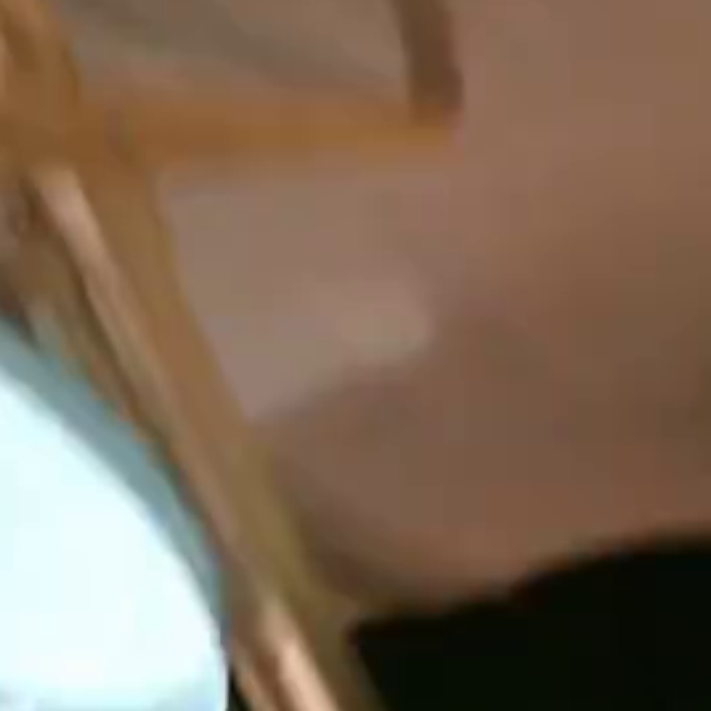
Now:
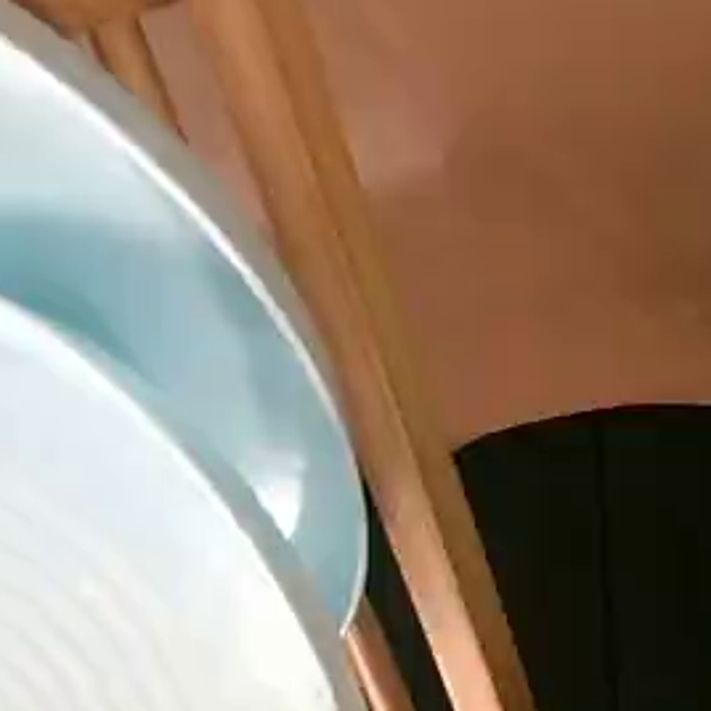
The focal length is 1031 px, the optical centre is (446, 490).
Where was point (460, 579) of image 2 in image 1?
[318, 673]
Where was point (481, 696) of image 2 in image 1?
out of view
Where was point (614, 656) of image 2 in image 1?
out of view
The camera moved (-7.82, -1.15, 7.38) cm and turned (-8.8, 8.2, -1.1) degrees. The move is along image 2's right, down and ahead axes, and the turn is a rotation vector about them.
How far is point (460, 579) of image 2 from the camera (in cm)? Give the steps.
Same point in image 1: (318, 673)
Lens distortion: small
Without the rotation = (318, 673) rotated by (8.8, -8.2, 1.1) degrees = (165, 511)
Disparity in x = 165 − 460 = -295 px
Pixels from centre = 165 − 446 = -281 px
Depth = (focal length × move right − pixels from centre × move ahead) ÷ disparity = (1031 × (-7.82) − (-281) × 7.38) ÷ (-295) = (-8062.42 − (-2073.78)) ÷ (-295) = -5988.64 ÷ (-295) = 20.3 cm
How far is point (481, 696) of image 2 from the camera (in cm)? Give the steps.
Same point in image 1: out of view, so can't triangulate
Estimated depth ≈ 21.6 cm
